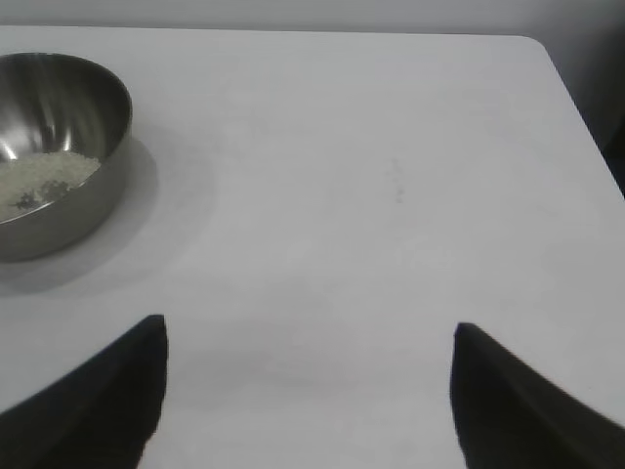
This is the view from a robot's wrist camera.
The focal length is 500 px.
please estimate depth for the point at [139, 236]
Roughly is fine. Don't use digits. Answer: Forty-five centimetres.
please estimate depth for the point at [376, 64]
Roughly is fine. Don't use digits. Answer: Sixty-four centimetres.
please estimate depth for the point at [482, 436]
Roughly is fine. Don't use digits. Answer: Ten centimetres.
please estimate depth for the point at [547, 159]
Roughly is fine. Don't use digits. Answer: Fifty-two centimetres.
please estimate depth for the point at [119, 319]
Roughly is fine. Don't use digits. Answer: Thirty-nine centimetres.
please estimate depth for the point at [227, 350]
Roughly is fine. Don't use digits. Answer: Thirty-eight centimetres.
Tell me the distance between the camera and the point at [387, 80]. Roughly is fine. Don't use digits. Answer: Sixty-two centimetres.
